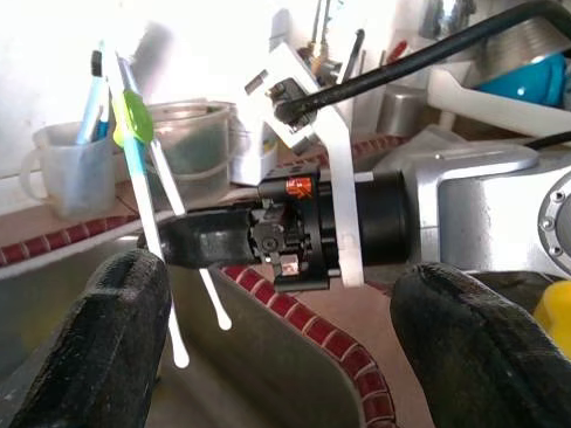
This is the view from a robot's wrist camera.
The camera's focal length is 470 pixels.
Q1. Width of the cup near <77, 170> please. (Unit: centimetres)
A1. I'd estimate 9.5 centimetres.

